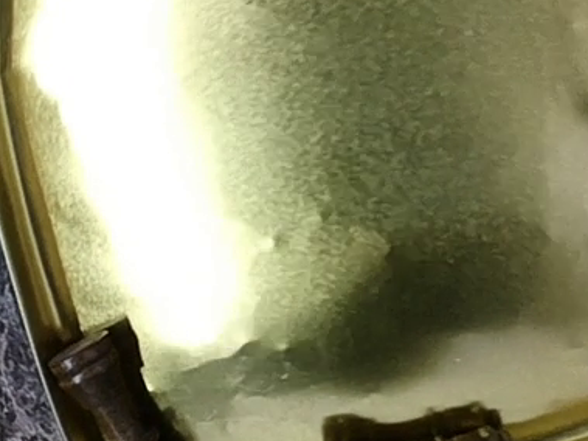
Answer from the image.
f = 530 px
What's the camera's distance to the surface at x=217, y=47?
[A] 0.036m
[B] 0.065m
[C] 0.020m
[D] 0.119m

D

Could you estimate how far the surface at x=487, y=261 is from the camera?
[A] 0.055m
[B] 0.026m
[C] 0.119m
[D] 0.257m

C

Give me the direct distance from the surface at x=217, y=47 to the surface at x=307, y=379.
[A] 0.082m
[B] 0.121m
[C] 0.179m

A

